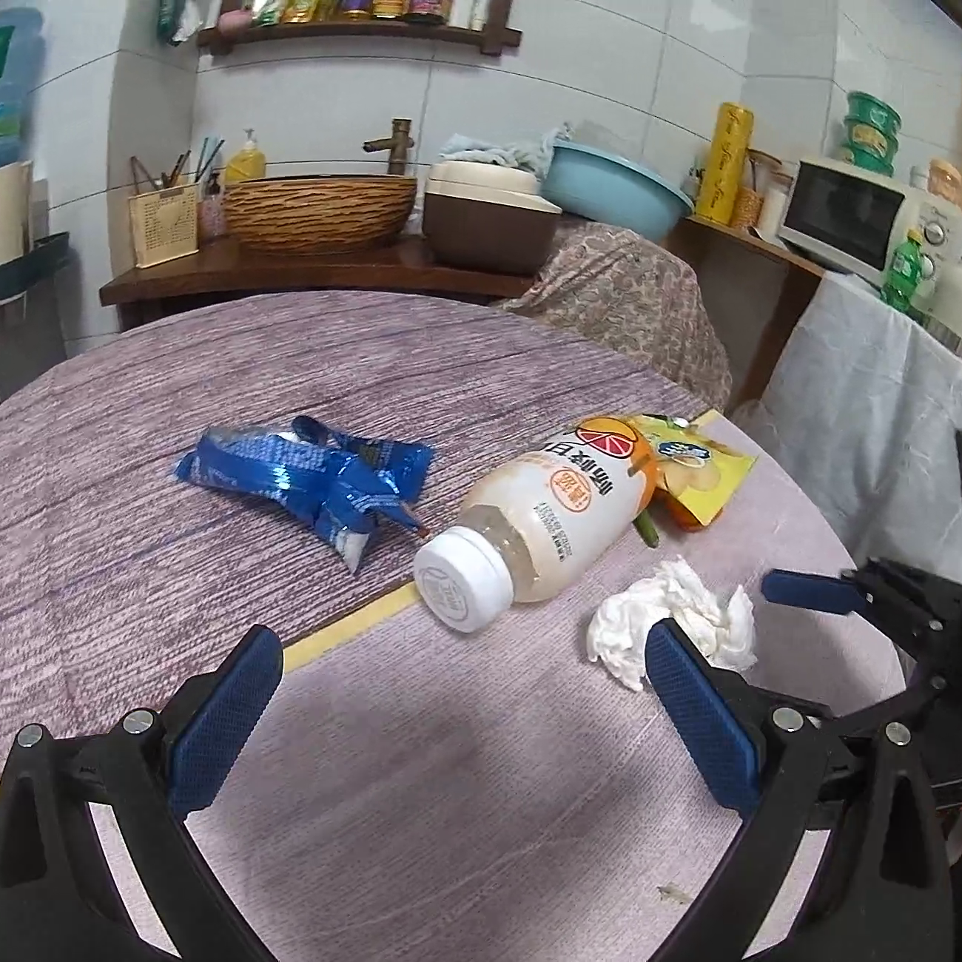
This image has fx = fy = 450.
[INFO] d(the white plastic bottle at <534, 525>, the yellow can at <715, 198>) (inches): 46
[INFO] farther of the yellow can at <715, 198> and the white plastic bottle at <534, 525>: yellow can
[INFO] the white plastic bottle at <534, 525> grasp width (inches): 2
